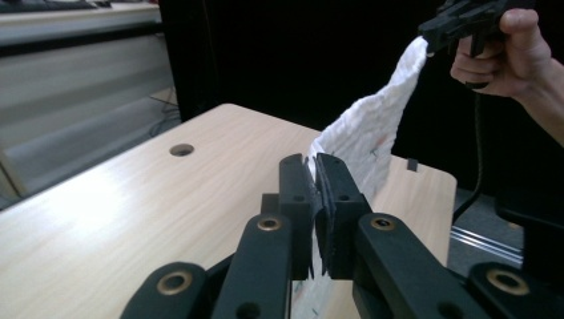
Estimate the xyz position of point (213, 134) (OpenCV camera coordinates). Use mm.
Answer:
(-153, -55, 655)

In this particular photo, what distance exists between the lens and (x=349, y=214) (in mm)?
76

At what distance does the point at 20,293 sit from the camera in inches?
13.10

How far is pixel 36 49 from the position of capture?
3.608 ft

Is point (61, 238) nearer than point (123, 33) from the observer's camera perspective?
Yes

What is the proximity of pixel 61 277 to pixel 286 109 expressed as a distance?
985 mm

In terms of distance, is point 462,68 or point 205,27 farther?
point 205,27

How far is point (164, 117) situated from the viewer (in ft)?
6.480

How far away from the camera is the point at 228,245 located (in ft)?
1.333

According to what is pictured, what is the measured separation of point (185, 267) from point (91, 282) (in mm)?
380

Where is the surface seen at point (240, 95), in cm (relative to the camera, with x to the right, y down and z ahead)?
(-18.1, -28.6, 128.9)

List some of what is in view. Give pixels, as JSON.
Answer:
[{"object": "cloth", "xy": [371, 133]}]

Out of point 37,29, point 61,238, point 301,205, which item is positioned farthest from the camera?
point 37,29

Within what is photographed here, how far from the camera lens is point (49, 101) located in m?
1.341

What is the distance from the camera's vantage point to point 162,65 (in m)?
1.714

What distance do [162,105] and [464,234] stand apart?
195.5cm

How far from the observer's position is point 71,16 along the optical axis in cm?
119.1

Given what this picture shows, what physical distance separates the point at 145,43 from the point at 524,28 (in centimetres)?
171.9
